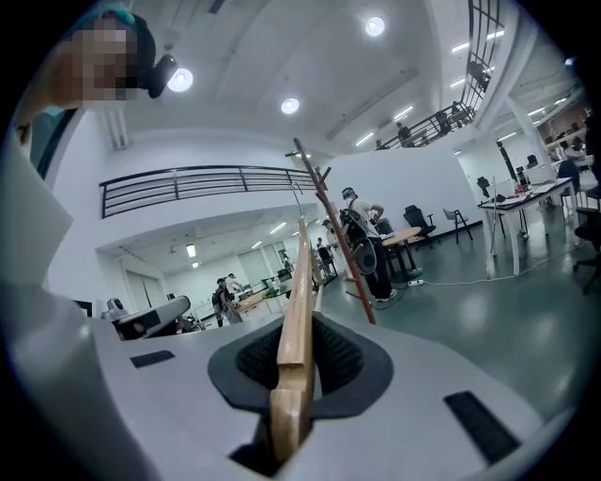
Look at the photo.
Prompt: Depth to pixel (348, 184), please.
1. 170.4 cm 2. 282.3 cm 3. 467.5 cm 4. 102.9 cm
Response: 3

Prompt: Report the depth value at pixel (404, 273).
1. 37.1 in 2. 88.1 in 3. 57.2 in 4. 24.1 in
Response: 2

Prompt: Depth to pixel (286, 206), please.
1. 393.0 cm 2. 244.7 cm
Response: 1

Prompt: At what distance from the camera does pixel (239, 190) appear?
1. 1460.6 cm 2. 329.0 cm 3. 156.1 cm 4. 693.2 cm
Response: 2

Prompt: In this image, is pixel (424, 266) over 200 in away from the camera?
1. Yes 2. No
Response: 2

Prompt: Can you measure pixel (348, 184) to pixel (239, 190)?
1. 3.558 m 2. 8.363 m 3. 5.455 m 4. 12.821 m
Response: 1

